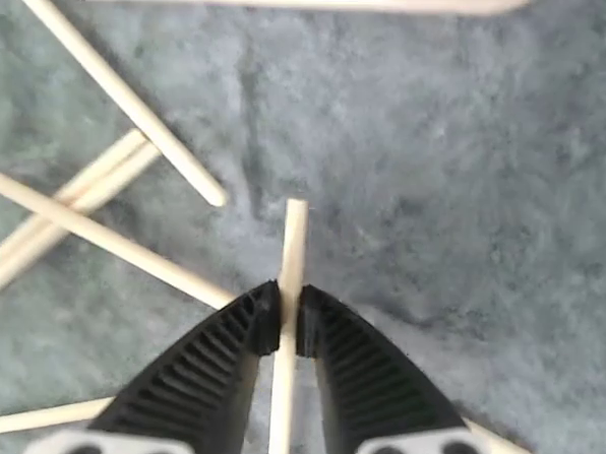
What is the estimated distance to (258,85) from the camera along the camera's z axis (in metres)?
0.14

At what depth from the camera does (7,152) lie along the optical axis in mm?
181

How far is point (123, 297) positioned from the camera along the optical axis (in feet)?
0.56

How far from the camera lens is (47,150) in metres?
0.17

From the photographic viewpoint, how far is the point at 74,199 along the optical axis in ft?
0.56

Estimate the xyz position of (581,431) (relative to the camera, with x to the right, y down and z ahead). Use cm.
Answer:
(7.7, 5.7, 12.8)

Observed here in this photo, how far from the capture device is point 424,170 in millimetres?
131

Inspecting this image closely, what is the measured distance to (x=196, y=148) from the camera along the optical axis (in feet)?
0.51

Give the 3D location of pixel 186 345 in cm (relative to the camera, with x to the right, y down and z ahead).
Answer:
(-2.6, 2.7, 10.5)

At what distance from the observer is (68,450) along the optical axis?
74mm

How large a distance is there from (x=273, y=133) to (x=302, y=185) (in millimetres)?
19

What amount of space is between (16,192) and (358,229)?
0.427 feet

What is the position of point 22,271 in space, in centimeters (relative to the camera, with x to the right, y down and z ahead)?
(-11.1, 1.8, 18.5)

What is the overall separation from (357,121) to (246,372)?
0.250ft

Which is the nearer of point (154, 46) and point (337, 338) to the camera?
point (337, 338)

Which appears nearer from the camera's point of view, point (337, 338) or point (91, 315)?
point (337, 338)

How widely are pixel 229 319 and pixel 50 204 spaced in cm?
9.8

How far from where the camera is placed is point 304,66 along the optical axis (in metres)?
0.14

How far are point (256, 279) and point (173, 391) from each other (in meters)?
0.06

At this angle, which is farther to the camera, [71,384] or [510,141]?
[71,384]

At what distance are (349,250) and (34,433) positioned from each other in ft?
0.50
